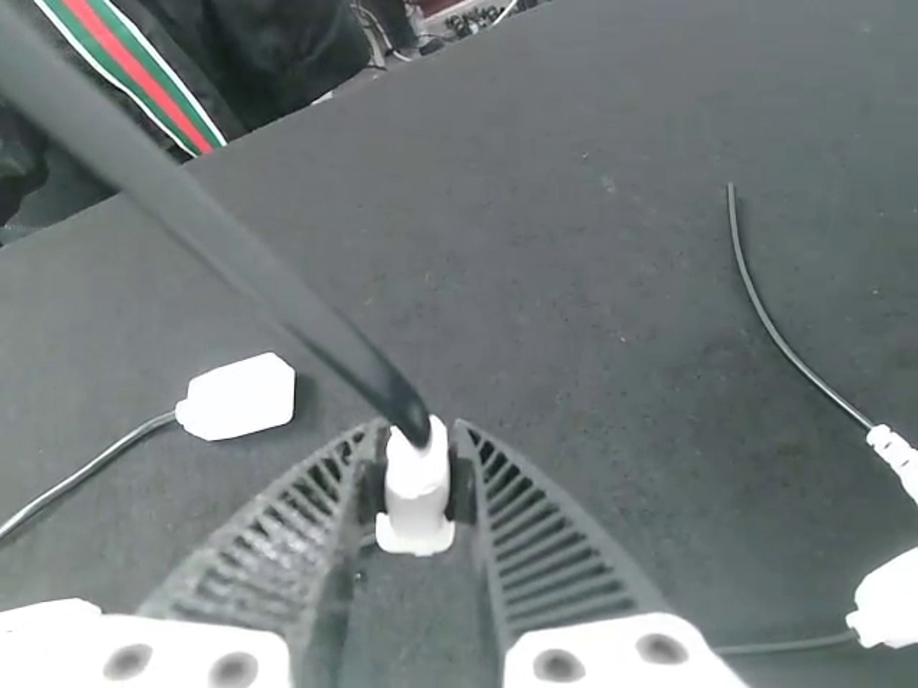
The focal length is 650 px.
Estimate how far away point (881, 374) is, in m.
0.24
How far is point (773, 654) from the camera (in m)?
0.21
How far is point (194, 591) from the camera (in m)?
0.08
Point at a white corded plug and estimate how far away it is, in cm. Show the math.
Position in the image: (418, 502)
Opposite edges: (385, 485), (451, 485)
Span in pixels = 451 - 385 = 66 px
Physical span ≈ 1.2 cm
Distance = focal length * physical span / span in pixels = 650 * 1.2 / 66 = 11.8 cm
